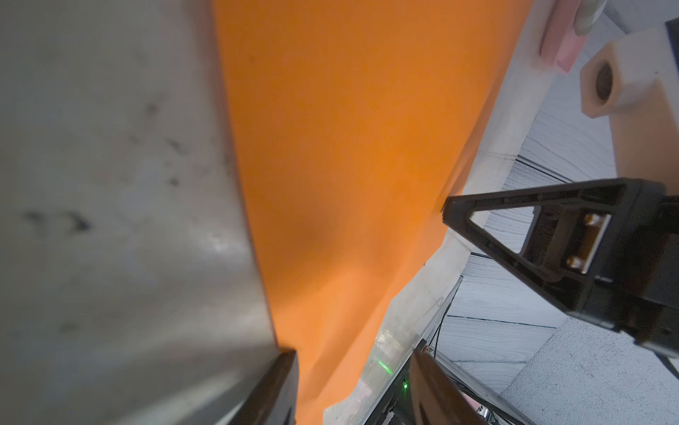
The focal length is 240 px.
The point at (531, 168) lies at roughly 43.9 cm from the camera.
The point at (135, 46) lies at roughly 2.9 cm from the camera.
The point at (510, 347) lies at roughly 59.4 cm from the camera.
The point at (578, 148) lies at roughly 39.4 cm from the camera.
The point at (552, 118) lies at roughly 39.7 cm from the camera.
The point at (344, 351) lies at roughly 13.6 cm from the camera.
